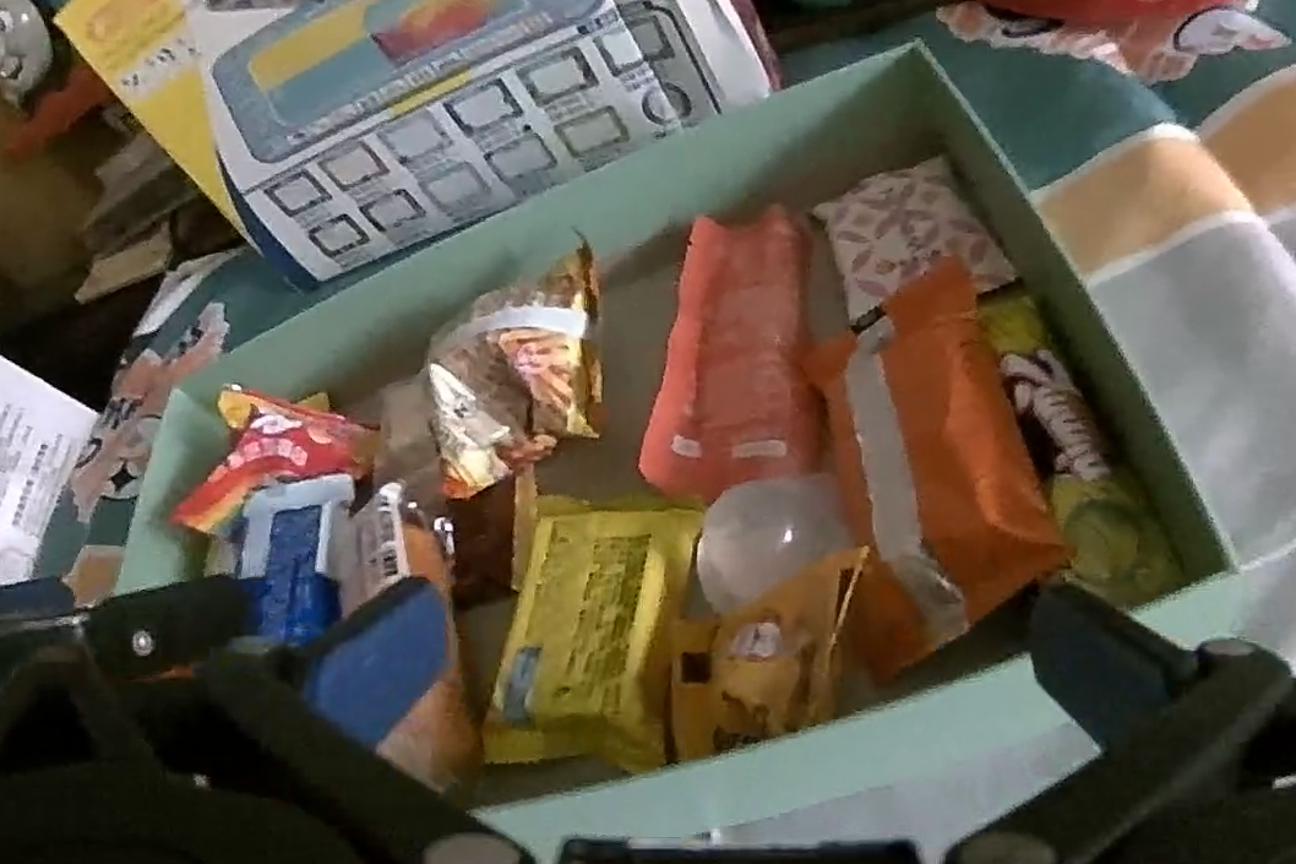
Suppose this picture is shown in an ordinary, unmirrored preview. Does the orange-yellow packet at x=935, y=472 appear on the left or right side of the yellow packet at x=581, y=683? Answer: Right.
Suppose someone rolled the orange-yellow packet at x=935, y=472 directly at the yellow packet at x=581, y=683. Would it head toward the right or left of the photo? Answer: Left.
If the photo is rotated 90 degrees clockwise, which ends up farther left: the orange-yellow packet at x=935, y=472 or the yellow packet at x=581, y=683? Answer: The yellow packet.
